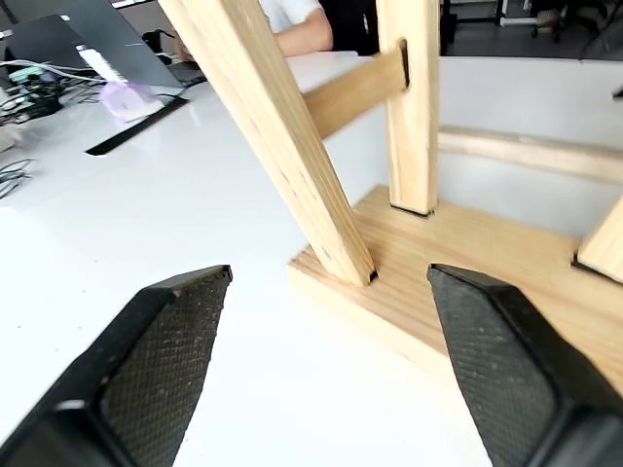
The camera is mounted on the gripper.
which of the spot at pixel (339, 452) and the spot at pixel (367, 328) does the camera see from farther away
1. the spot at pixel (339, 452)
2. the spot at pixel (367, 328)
2. the spot at pixel (367, 328)
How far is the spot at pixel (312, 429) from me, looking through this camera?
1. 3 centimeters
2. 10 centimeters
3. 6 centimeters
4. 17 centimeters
4. 17 centimeters
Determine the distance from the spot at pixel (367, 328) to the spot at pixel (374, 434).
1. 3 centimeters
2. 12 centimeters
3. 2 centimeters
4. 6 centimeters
4. 6 centimeters
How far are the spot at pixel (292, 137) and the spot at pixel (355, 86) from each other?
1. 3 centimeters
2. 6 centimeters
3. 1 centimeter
2. 6 centimeters
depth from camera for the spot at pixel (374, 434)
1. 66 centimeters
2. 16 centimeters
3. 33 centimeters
2. 16 centimeters
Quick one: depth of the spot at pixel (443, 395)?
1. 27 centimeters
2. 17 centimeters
2. 17 centimeters
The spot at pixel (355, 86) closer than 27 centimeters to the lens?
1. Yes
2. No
1. Yes
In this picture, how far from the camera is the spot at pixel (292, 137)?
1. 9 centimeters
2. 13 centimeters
2. 13 centimeters
